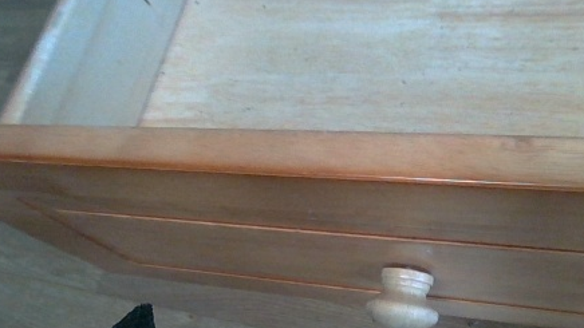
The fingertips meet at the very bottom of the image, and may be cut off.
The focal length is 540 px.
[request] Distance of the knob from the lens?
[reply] The camera is 17.8 centimetres from the knob.
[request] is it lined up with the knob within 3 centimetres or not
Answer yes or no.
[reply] no
